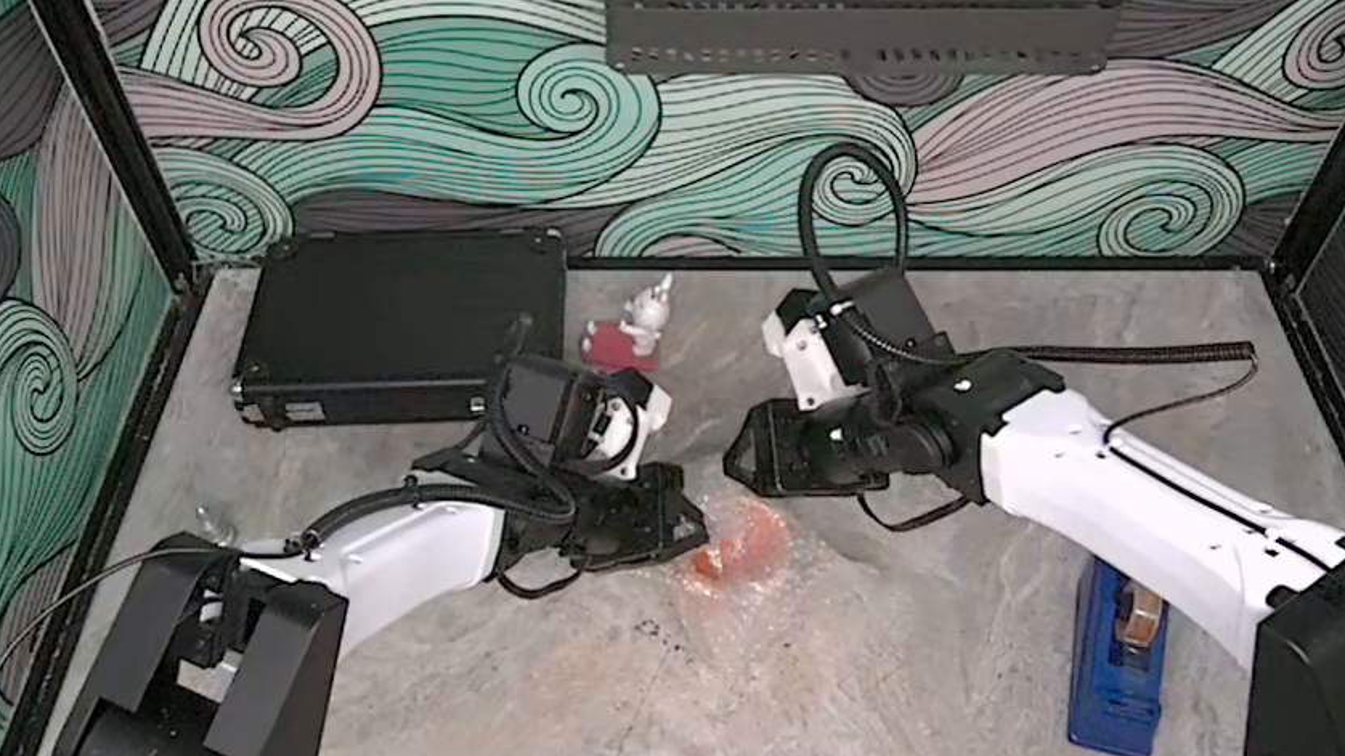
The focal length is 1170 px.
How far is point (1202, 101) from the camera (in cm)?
113.7
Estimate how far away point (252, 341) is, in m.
1.106
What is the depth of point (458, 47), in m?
1.086
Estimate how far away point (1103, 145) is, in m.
1.175
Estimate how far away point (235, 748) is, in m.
0.481
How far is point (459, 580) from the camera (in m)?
0.666
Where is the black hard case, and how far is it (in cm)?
(357, 307), 113.4 cm
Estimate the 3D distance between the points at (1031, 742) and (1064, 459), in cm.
40.2
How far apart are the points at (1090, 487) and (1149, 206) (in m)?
0.747
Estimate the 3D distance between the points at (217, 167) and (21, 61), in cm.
22.3
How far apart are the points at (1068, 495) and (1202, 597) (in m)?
0.083
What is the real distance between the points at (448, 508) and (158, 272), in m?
0.761
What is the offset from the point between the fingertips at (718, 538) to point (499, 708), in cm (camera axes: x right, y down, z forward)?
-17.2, 13.6, 0.9
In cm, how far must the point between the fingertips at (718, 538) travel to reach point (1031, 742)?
28.9
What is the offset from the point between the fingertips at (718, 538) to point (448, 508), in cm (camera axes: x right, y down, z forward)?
-15.7, -5.8, -26.7
